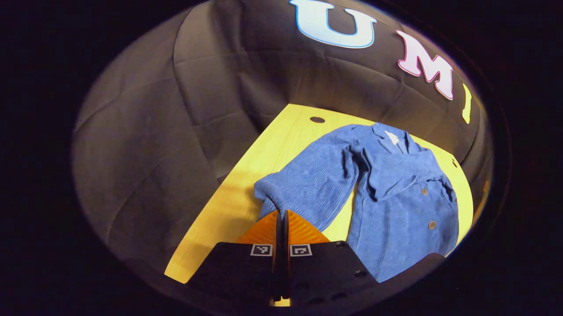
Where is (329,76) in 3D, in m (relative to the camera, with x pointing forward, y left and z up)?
(0.413, -0.177, 0.361)

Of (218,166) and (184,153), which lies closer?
(184,153)

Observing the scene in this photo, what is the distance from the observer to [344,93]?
17.87 inches

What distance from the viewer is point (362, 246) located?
0.460 ft

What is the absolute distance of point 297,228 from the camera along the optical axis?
4.10 inches

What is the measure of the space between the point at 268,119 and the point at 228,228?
1.864 ft

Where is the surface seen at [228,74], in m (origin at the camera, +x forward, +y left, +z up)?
(0.449, 0.221, 0.410)

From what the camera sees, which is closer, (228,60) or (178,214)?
(228,60)

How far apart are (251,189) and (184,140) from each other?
0.450 meters

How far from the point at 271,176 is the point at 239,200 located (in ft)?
0.221

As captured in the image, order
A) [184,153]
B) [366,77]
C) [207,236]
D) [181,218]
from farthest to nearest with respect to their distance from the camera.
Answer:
[181,218]
[184,153]
[366,77]
[207,236]

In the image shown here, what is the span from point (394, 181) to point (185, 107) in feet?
2.308

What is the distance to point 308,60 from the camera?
37.6 cm

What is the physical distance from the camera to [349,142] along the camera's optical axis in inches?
11.98

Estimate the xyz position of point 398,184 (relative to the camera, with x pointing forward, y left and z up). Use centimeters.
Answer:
(21.3, -24.1, -5.4)

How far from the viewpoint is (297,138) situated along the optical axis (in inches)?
14.05

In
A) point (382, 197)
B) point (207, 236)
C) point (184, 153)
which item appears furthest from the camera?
point (184, 153)

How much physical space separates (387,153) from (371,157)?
114mm

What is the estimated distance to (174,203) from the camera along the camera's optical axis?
50.8 centimetres

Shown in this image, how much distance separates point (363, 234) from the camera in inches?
6.13

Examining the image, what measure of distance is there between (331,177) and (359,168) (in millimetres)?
69

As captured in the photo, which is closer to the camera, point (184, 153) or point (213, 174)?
point (184, 153)

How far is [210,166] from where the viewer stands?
63.1 cm
